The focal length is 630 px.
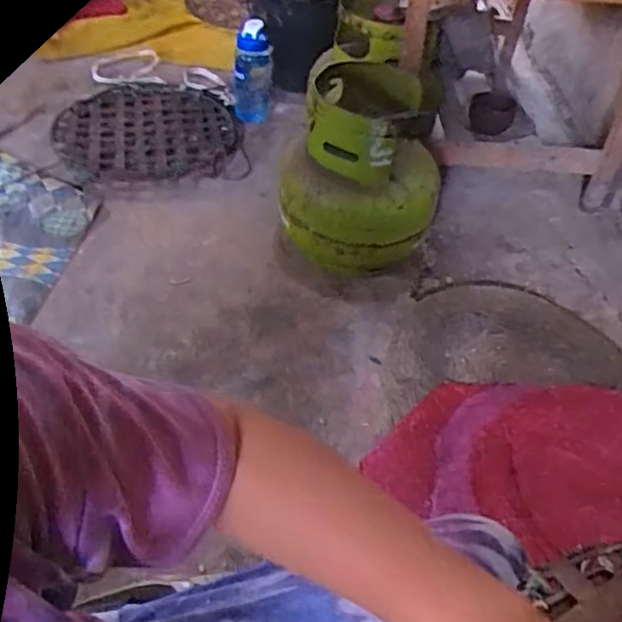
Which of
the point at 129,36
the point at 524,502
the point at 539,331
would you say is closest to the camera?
the point at 524,502

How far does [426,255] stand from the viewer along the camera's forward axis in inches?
42.75

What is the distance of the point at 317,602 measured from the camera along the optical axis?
1.697ft

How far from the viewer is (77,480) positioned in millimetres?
267

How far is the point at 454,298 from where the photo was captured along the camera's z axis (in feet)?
3.485

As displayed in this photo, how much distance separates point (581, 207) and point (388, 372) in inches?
24.60

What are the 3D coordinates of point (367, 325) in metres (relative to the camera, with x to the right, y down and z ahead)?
(0.085, 0.022, 0.949)

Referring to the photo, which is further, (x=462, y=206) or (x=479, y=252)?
(x=462, y=206)

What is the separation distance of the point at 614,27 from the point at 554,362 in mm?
1015

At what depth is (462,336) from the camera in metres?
1.006

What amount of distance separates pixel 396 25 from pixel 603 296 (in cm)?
59.7

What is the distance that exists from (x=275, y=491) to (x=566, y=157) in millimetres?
1066

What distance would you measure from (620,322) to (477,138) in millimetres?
416

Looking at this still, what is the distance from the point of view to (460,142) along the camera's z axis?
117.6 centimetres

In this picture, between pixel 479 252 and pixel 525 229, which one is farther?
pixel 525 229

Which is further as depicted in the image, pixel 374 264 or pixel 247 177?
pixel 247 177

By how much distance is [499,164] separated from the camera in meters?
1.214

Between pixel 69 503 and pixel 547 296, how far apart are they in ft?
3.270

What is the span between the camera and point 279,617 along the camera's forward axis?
507 millimetres

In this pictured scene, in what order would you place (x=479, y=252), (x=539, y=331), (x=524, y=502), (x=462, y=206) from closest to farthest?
(x=524, y=502) < (x=539, y=331) < (x=479, y=252) < (x=462, y=206)

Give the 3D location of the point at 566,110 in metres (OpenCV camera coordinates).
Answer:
(0.644, -0.507, 1.603)

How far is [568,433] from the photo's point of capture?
0.890 meters

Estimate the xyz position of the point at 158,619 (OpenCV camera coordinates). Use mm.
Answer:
(-126, 255, 523)
